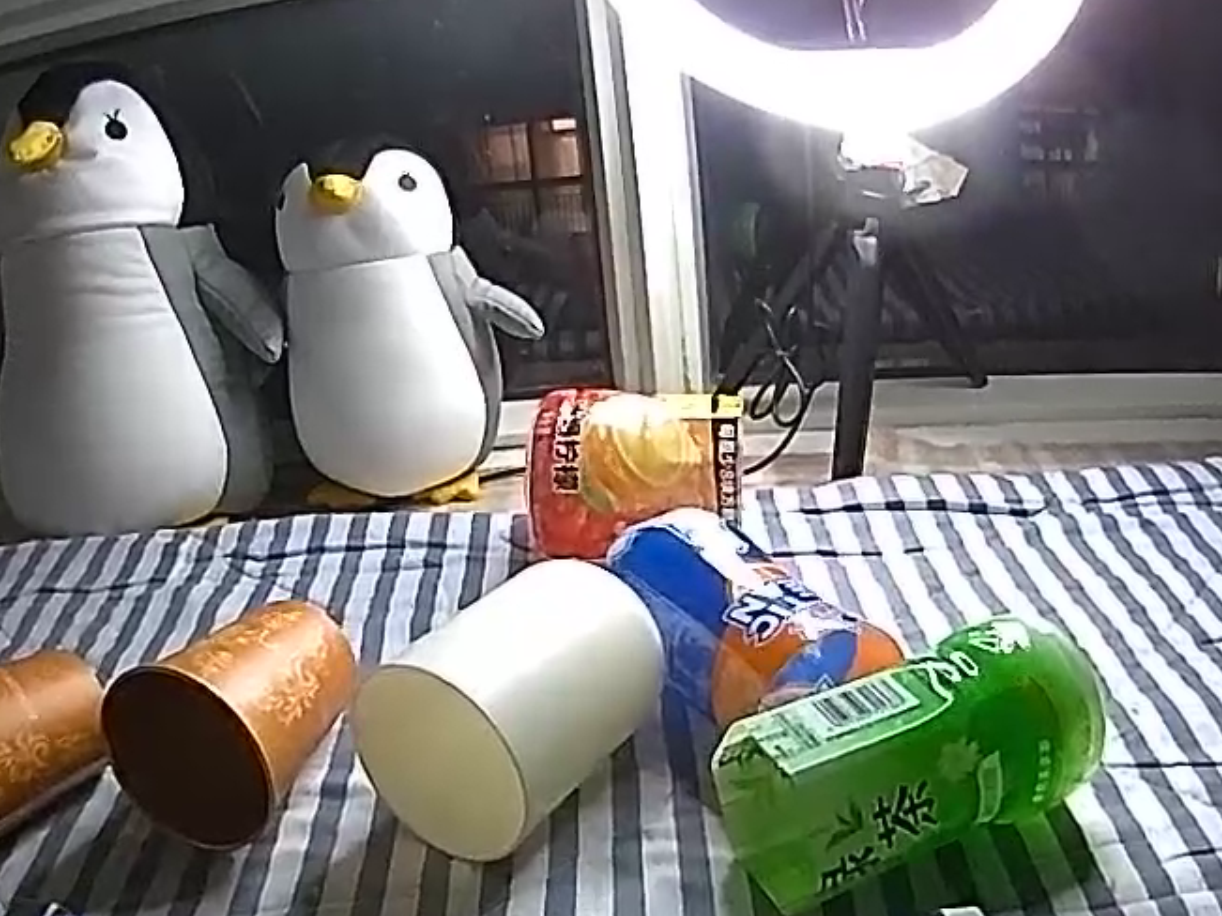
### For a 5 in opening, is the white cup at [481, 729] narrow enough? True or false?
true

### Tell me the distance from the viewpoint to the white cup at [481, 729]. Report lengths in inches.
13.8 in

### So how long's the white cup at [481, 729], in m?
0.111 m

